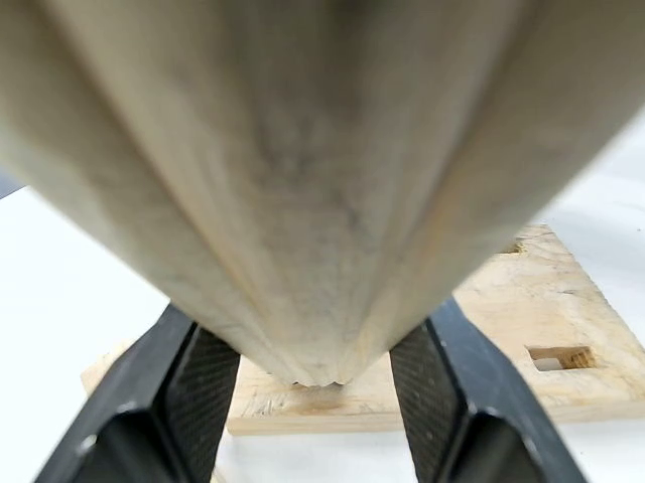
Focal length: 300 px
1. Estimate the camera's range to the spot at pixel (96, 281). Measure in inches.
8.9
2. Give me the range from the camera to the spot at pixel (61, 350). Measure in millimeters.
190
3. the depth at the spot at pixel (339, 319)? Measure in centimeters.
6.3
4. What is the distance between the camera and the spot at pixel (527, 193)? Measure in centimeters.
4.0
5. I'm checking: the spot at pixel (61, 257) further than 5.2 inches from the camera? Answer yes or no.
yes
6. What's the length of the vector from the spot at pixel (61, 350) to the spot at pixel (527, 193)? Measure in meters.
0.251
